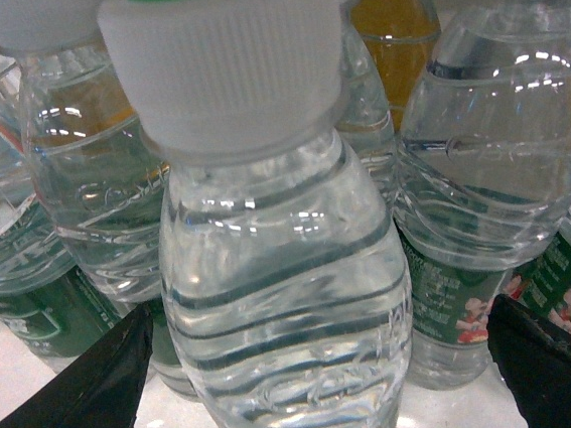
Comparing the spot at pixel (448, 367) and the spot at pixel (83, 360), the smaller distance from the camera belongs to the spot at pixel (83, 360).
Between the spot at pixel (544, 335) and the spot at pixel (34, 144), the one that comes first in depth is the spot at pixel (544, 335).
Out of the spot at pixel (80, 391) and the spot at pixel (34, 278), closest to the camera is the spot at pixel (80, 391).
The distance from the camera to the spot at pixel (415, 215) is 15.7 cm.
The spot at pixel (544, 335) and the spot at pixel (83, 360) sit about 9.4 cm from each other.
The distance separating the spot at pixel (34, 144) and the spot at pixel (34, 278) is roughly 7.2 cm.
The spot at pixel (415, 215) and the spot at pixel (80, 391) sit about 12.7 cm from each other.
